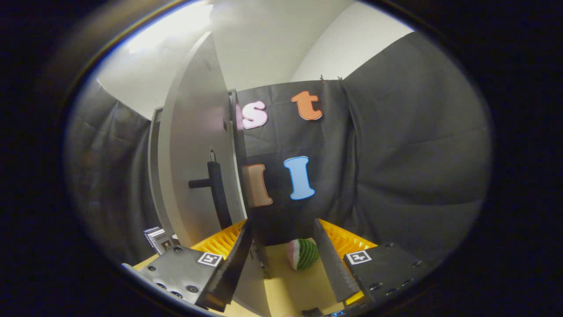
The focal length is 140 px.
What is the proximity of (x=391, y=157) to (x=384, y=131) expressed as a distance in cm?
15.9

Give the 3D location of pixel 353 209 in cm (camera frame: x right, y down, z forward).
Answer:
(45.9, 35.2, 85.0)

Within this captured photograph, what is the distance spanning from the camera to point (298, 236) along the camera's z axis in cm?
88.2

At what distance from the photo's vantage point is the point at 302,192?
0.890 metres

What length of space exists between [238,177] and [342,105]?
0.859m

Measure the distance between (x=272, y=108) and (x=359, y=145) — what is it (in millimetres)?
647

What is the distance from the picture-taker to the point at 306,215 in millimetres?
883

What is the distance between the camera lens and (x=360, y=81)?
2.252 ft

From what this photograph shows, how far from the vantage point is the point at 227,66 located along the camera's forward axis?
143.2 centimetres

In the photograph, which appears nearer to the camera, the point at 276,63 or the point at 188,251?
the point at 188,251

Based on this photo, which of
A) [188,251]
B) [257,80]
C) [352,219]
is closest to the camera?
[188,251]

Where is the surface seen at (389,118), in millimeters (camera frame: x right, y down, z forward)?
(529, -267, 555)

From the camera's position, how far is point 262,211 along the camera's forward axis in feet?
2.988

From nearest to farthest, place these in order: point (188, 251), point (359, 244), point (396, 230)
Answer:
point (188, 251), point (359, 244), point (396, 230)

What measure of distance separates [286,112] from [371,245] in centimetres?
96.8

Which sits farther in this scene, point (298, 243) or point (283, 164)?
point (283, 164)

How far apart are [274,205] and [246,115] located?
729mm

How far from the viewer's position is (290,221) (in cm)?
89.2

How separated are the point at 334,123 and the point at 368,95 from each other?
31.8 cm

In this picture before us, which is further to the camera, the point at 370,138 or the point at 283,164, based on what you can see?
the point at 283,164

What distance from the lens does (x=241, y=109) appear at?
0.940 metres

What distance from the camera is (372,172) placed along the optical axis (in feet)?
2.310

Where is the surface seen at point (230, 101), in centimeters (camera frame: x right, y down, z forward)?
(-20.7, -27.1, 46.9)
